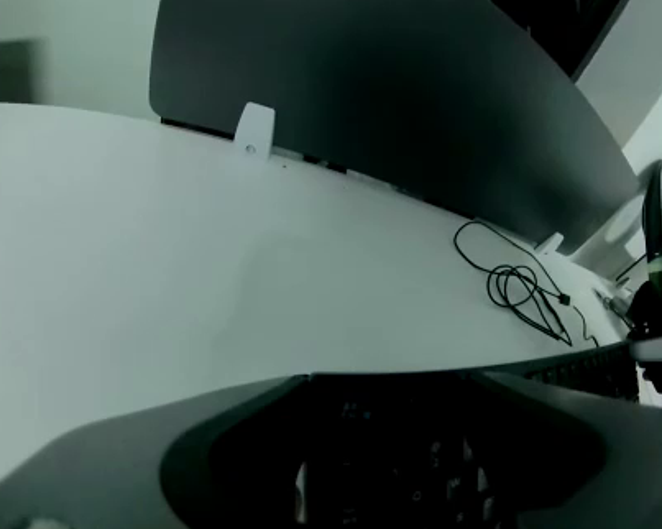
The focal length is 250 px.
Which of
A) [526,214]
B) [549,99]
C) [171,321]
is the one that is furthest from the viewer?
[526,214]

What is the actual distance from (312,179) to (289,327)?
18.9 centimetres

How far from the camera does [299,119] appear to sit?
0.840 feet

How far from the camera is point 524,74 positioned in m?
0.18

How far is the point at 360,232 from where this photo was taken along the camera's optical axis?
0.834ft

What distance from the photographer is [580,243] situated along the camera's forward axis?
0.38 meters

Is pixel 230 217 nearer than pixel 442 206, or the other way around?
pixel 230 217

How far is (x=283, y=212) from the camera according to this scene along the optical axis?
239 millimetres

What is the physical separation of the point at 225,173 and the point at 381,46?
8.02 inches

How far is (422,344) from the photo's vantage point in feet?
0.60

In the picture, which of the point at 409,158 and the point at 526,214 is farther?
the point at 526,214

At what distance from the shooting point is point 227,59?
0.679ft

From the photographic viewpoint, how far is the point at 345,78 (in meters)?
0.22

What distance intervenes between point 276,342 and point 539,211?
1.483 ft

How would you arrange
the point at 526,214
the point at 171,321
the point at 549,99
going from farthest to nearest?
1. the point at 526,214
2. the point at 549,99
3. the point at 171,321

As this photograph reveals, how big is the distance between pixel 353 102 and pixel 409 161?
0.10 meters

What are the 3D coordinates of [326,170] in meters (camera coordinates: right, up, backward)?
(-0.009, 0.124, -0.316)

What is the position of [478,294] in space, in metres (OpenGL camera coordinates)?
(0.165, -0.036, -0.245)

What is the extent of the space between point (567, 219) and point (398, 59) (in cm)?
42.9

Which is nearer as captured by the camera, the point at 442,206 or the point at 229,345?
the point at 229,345

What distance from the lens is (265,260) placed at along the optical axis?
198mm

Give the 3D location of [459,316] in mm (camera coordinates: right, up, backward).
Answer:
(122, -52, -215)

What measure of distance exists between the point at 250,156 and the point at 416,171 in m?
0.21
